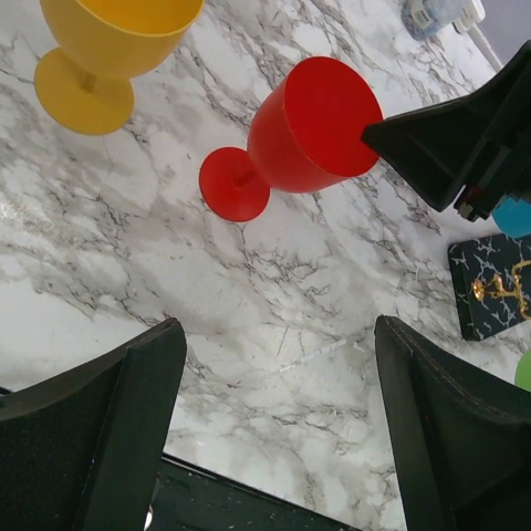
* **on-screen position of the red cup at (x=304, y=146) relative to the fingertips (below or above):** above
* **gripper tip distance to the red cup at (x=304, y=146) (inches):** 6
